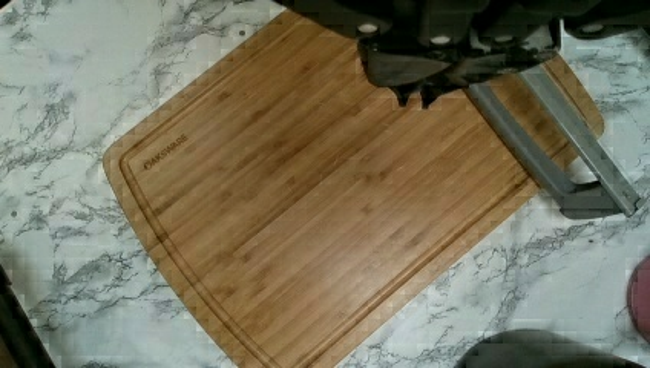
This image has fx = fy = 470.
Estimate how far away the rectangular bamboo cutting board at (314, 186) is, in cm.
44.7
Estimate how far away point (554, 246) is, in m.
0.446
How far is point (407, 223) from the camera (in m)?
0.437
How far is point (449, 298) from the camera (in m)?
0.443
